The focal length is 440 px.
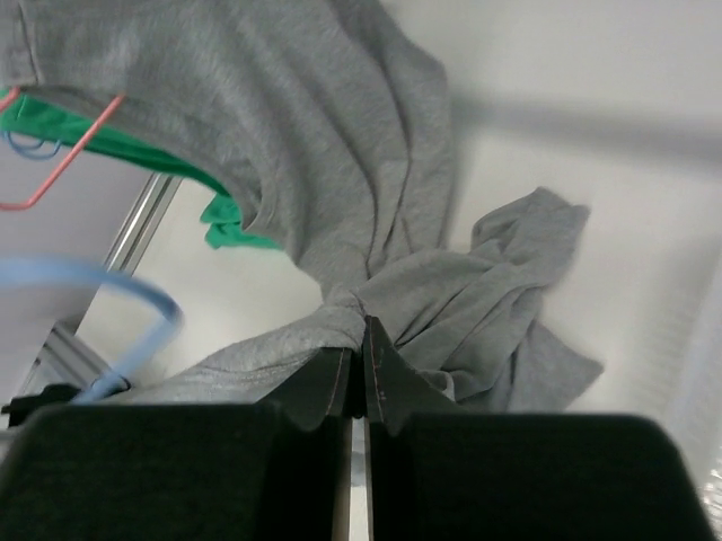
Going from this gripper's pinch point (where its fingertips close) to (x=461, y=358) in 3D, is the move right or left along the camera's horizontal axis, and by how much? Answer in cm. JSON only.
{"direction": "right", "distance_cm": 9.2}

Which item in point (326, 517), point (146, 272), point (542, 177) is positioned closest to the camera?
point (326, 517)

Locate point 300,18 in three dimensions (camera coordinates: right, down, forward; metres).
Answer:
(-0.047, -0.194, 0.329)

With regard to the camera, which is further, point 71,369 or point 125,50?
point 71,369

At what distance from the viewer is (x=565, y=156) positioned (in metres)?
0.45

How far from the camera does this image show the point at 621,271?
0.39 meters

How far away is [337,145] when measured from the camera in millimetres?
404

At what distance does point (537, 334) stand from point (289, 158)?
10.51 inches

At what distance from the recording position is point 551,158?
45.1 cm

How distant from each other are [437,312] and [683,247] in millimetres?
216

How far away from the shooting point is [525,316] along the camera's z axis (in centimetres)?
38.3

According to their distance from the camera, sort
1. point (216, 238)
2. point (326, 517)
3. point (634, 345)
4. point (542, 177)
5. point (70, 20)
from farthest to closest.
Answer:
point (216, 238) → point (542, 177) → point (634, 345) → point (70, 20) → point (326, 517)

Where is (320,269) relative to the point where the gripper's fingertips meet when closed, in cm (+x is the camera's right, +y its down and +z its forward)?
(-4.3, -2.5, 32.4)

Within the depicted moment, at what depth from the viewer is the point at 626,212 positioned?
402 millimetres

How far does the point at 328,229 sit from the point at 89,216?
1.747 ft

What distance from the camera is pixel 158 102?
301 millimetres

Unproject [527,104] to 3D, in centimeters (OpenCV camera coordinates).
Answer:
(18.2, -19.0, 48.2)

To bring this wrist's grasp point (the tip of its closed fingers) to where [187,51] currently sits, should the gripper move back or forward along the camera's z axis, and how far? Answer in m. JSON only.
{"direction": "forward", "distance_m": 0.142}

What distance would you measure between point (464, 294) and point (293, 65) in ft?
0.78

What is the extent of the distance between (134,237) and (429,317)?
0.54 meters

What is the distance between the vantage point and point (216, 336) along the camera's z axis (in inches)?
23.13

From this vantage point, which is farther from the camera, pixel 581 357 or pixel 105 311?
pixel 105 311

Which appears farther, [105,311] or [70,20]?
[105,311]

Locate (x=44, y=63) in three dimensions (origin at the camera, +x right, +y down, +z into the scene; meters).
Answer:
(-0.178, -0.119, 0.245)

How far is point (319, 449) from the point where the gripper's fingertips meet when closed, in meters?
0.10

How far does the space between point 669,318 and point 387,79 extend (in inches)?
12.56

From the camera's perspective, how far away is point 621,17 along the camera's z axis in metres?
0.46
